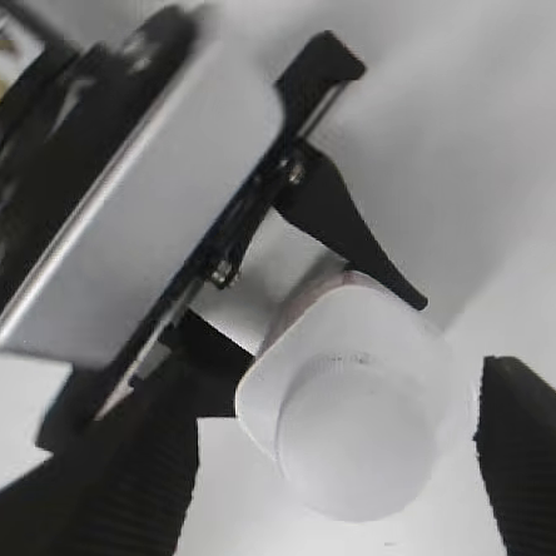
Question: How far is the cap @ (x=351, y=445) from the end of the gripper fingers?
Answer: approx 0.9 inches

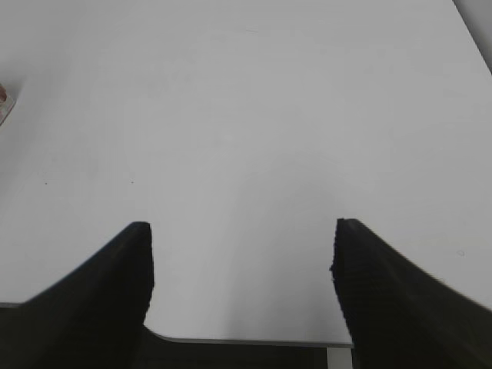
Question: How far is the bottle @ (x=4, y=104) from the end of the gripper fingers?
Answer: approx 17.7 inches

